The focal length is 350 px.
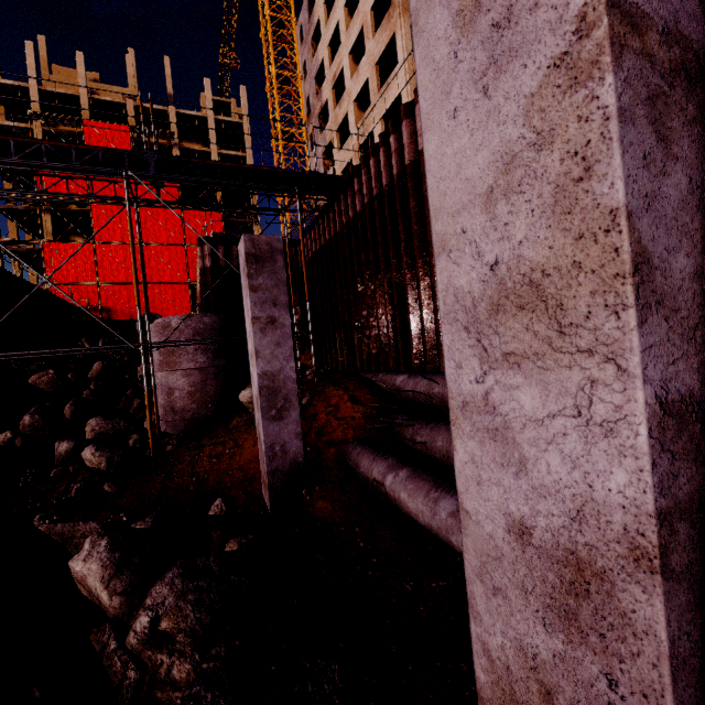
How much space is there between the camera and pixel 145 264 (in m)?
35.7

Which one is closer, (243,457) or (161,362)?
(243,457)

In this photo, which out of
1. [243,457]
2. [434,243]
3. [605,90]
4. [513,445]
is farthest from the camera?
[243,457]

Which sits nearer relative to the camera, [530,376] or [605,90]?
[605,90]

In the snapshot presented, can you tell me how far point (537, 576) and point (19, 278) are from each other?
23157 millimetres

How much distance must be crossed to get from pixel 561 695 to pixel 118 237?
141 ft

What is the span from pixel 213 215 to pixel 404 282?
122ft

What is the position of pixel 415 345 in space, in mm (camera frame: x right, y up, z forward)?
(1419, 160, 7898)

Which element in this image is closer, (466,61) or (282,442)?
(466,61)

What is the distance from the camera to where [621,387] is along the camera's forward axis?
74cm

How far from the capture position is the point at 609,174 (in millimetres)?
720

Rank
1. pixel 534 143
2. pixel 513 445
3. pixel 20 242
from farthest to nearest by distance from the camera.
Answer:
pixel 20 242, pixel 513 445, pixel 534 143

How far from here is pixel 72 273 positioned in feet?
109

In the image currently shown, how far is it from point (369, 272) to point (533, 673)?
9216mm

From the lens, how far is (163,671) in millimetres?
2271

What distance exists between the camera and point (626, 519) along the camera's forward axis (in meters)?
0.75

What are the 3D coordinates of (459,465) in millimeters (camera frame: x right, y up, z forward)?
(374, -394, 1229)

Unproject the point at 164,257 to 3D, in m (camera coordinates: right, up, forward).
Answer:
(-19.40, 9.84, 36.41)

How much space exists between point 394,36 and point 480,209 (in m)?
31.0

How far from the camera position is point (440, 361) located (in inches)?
279

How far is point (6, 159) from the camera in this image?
719 centimetres

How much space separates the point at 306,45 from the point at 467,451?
164 ft

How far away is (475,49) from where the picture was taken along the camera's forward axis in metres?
1.00
